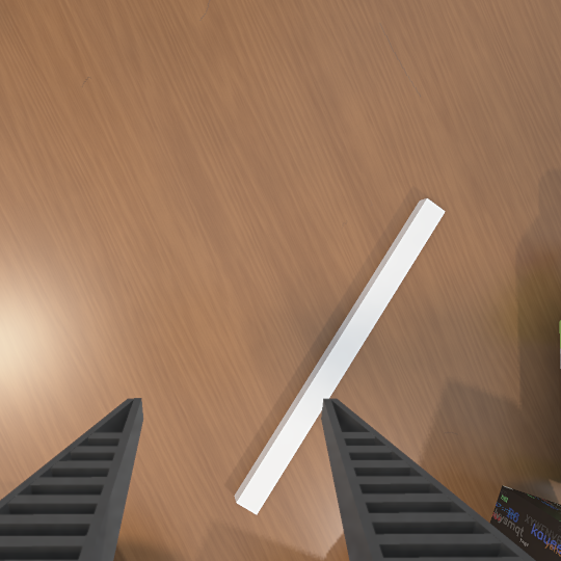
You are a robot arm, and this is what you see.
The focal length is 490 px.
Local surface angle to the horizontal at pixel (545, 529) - 90°
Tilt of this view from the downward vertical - 13°
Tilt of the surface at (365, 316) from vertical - 90°
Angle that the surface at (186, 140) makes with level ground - 0°
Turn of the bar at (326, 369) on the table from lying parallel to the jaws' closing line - 57°
